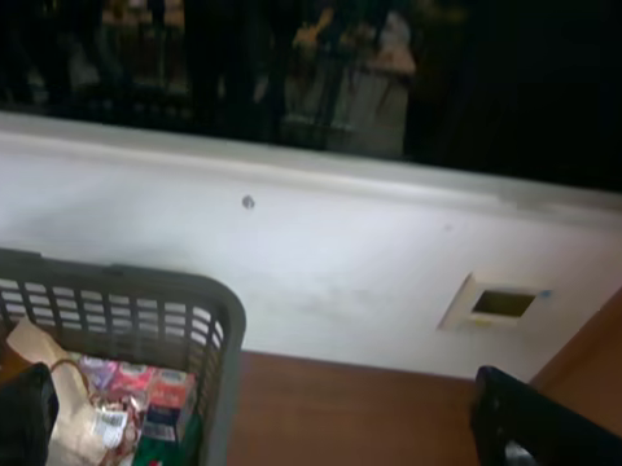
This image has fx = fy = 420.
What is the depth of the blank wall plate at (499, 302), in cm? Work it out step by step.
Physical size ≈ 14.3 cm
Edge pixels: (452, 301), (544, 301)
Apparent size = 544 − 452 = 92 px
Depth = focal length × physical size / apparent size = 420 × 14.3 / 92 = 65.3 cm
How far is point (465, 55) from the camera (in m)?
0.465
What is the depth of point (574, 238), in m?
0.571
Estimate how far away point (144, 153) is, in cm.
53.8
